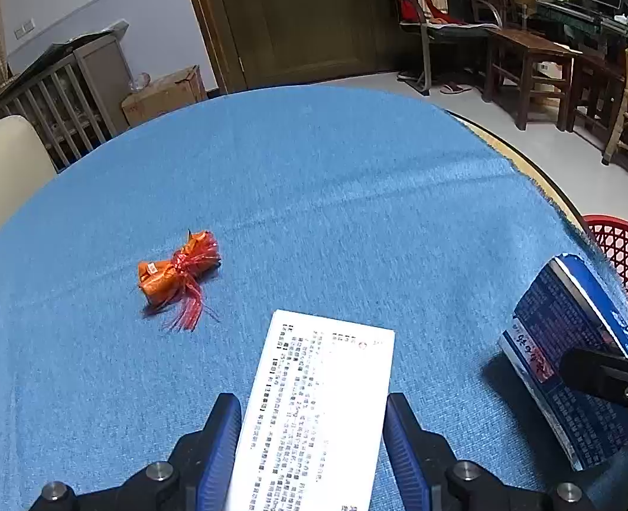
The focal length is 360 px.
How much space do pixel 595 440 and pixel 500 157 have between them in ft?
0.99

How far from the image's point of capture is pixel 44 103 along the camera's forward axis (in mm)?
1448

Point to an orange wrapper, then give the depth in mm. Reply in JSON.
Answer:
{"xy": [179, 272], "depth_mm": 254}

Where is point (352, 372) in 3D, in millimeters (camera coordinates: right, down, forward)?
(13, 38, 115)

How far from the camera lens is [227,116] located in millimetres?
528

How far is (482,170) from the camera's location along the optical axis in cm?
32.4

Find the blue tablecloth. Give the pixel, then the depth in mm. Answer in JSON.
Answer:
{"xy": [309, 182], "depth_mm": 346}

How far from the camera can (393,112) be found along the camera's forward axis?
1.457 ft

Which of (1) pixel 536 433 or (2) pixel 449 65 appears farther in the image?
(2) pixel 449 65

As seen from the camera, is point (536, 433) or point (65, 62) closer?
point (536, 433)

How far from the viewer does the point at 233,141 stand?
0.45m

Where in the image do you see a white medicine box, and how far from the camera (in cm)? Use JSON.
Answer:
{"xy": [309, 453], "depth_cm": 9.7}

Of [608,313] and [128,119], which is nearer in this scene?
[608,313]

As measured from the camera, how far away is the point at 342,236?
28.3 centimetres

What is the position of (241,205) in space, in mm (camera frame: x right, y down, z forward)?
(-68, -48, 338)

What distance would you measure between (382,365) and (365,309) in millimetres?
113

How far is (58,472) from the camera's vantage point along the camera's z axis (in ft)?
0.56

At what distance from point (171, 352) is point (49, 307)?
0.18 meters

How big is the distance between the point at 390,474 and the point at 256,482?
0.311ft

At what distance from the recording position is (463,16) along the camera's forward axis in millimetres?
1954
